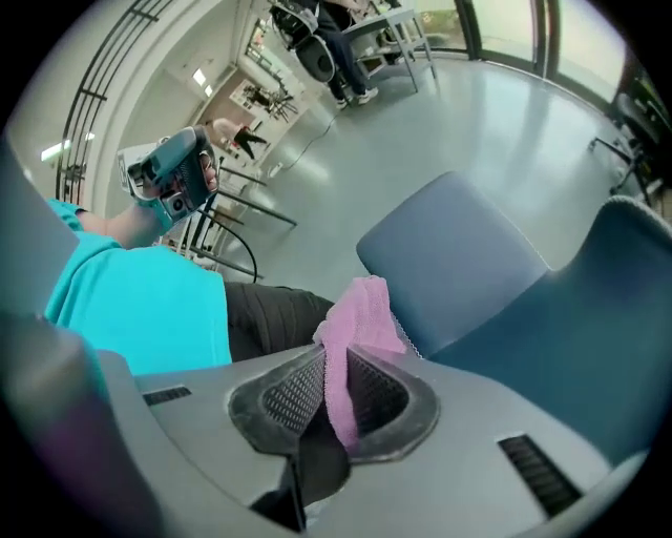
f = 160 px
What's the length of the vector from point x=446, y=142 to the chair at x=461, y=252? Roughly is fine. Tell me briefly.
=> Around 102 centimeters.
What's the z-distance of the chair at x=461, y=252 from the camera? Roughly is fine. Tell me briefly.
=> Approximately 31 centimeters.
is point x=319, y=273 behind point x=456, y=316 depth-wise
Answer yes or no.
=> yes
Figure out whether point x=470, y=310 or point x=446, y=142 is nearer the camera. Answer in a sentence.
=> Pretty sure it's point x=470, y=310.
